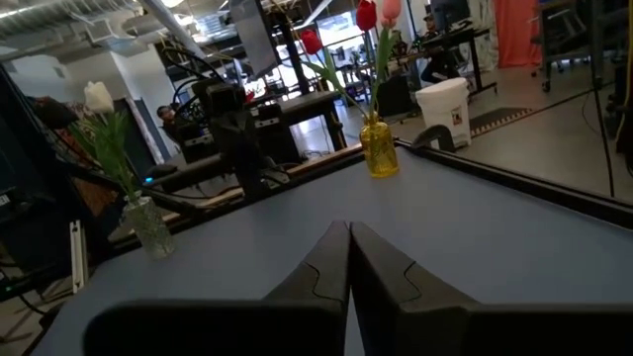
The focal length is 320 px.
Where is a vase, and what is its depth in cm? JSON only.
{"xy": [377, 139], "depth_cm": 63.9}
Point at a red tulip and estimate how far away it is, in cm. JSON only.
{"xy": [311, 40], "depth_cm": 60.5}
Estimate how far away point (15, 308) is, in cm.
274.7
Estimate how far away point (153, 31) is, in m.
4.877
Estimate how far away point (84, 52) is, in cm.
466.0
